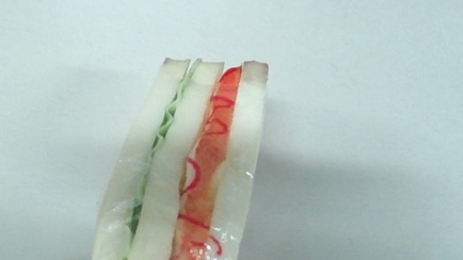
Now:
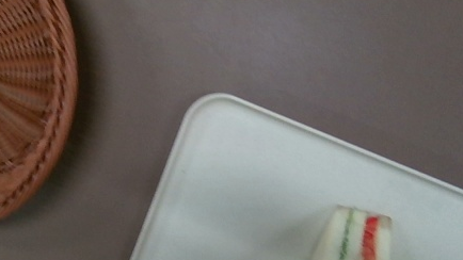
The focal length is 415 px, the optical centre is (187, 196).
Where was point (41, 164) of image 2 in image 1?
out of view
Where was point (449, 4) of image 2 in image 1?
out of view
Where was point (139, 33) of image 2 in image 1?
out of view
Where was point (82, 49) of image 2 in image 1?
out of view
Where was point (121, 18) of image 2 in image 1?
out of view
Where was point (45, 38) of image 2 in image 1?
out of view
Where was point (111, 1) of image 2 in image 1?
out of view
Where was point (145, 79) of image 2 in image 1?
out of view
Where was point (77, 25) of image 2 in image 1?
out of view
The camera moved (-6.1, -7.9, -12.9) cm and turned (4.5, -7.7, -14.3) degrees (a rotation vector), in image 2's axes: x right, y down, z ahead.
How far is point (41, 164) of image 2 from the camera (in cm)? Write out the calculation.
In image 1: out of view, so can't triangulate
Depth ~ 35.2 cm
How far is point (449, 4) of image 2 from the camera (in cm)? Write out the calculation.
In image 1: out of view, so can't triangulate
Depth ~ 31.7 cm
